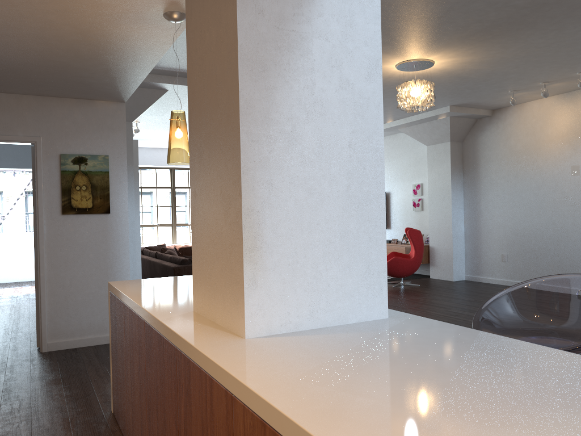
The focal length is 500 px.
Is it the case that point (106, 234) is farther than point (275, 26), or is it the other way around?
point (106, 234)

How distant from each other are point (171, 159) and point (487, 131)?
720 cm

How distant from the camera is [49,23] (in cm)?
313

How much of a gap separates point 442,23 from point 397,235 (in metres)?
6.81

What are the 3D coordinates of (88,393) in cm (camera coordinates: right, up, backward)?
(-149, -129, -370)

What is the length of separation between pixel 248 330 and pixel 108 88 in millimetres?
3740

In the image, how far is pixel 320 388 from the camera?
1.18 m

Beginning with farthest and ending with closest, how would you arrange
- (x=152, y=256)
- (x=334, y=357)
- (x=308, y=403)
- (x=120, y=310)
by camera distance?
1. (x=152, y=256)
2. (x=120, y=310)
3. (x=334, y=357)
4. (x=308, y=403)

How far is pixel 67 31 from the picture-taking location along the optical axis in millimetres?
3266

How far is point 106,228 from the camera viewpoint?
5.19 m

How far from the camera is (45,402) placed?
11.6 feet

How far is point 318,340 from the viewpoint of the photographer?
1.64 m

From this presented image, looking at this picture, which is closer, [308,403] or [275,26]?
[308,403]

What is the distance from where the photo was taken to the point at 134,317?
252 cm

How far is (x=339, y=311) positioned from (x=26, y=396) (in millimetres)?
2934

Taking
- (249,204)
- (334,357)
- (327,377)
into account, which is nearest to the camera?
(327,377)

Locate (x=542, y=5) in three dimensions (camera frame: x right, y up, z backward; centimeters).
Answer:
(214, 180, -427)

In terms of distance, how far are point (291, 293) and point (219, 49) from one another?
92cm

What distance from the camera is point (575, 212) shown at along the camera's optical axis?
741 centimetres

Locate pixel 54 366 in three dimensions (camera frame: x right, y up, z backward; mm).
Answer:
(-2073, -1302, -4414)

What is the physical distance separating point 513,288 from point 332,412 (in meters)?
1.31

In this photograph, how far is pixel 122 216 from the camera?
5270mm

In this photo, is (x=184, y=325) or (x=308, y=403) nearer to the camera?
(x=308, y=403)
